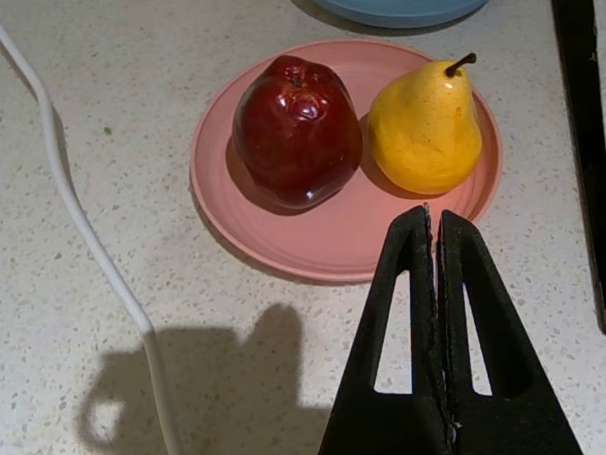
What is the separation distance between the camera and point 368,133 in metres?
0.376

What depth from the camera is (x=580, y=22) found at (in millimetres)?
439

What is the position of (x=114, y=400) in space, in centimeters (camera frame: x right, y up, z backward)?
(-10.2, -9.5, -31.1)

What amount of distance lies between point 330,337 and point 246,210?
0.101 metres

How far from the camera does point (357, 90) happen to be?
0.409m

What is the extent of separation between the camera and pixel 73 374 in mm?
323

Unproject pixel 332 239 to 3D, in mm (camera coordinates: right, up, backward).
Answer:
(19, -8, -346)

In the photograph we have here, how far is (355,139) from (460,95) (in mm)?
64

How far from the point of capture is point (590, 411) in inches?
10.83

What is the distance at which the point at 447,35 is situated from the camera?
447 mm

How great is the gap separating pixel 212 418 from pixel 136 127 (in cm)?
22.4

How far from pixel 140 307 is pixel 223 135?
126 mm

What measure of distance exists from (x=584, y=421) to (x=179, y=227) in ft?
0.883

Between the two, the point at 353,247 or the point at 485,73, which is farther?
the point at 485,73

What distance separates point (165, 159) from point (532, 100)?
10.70 inches

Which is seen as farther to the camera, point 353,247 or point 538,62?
point 538,62

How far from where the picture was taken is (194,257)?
357 millimetres

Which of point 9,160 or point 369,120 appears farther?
point 9,160

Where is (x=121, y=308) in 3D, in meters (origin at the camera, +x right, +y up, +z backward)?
(-0.107, -0.049, -0.342)

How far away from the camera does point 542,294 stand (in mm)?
314

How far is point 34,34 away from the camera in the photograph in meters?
0.482
